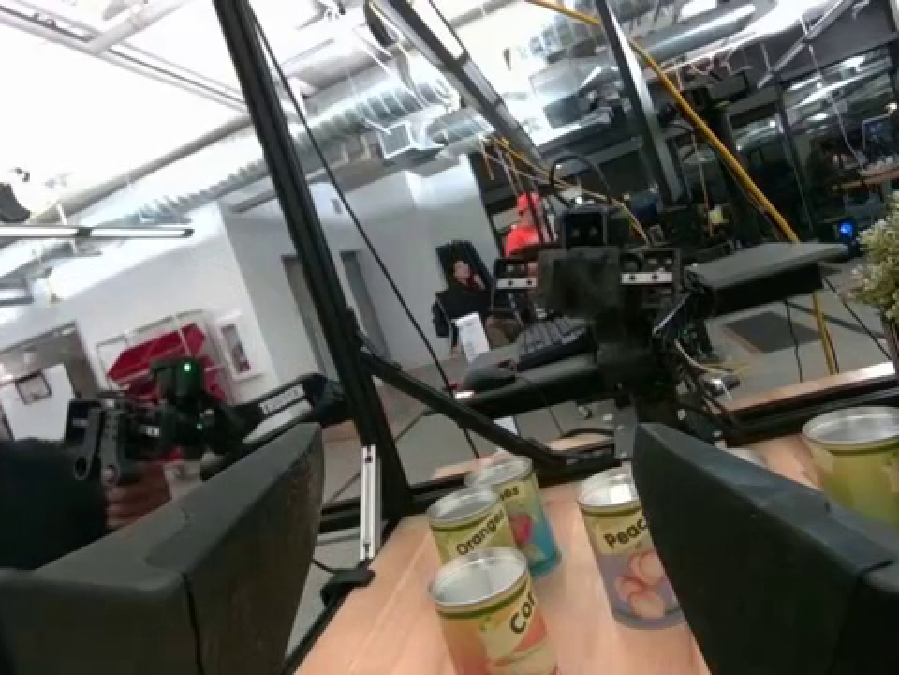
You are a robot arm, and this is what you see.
Relative to my fingertips, how far to the side is the silver-topped can at pixel (645, 606)? I need it in cm. A rough figure will do. right by 14
Relative to my fingertips, how far to the side is the green-labelled can at pixel (853, 437)? I need it in cm. A rough figure will do. right by 28
How far apart are the fingertips and the yellow-green can at pixel (465, 516)? I need it in cm. A rough figure will do. Leave out the unit. 41
To get the silver-topped can at pixel (645, 606) straight ahead of the gripper, up or down in its camera view? down
